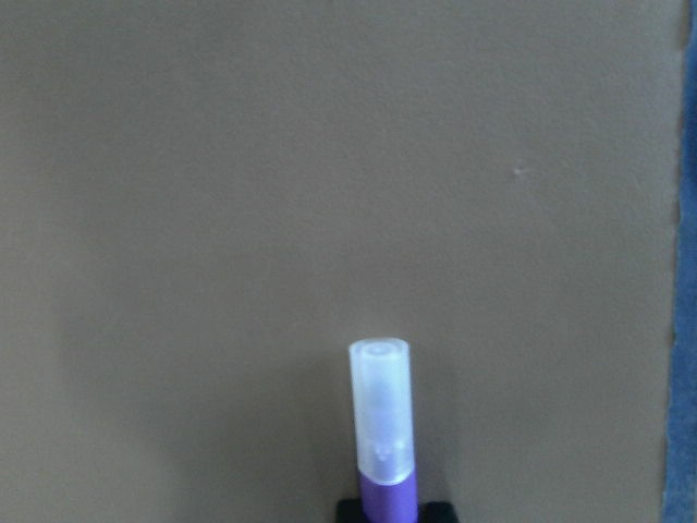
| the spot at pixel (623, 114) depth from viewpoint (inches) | 5 |
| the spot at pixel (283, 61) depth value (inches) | 5 |
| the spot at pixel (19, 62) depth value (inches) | 5 |
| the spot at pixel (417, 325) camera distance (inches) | 6 |
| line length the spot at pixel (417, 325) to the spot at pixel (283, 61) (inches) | 3 |
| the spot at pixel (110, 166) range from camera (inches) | 5 |
